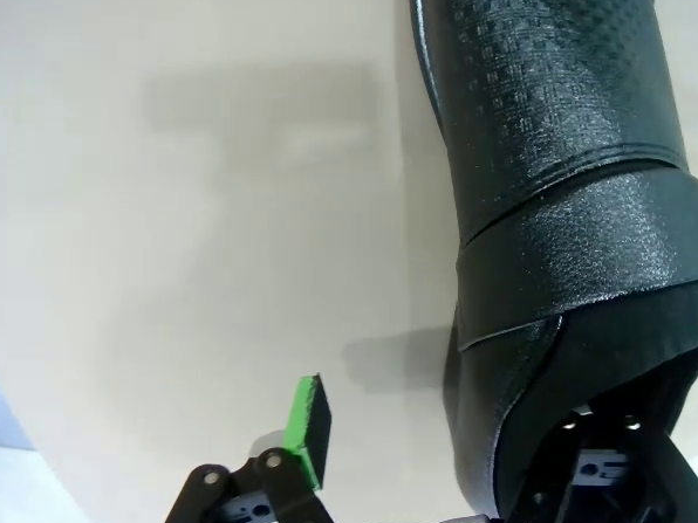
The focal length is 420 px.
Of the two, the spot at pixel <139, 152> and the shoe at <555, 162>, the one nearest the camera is the shoe at <555, 162>.
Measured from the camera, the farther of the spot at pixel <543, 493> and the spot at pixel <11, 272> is the spot at pixel <11, 272>.
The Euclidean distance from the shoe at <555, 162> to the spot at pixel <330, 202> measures 8.5 cm.
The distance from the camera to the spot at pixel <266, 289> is 15.9 cm.
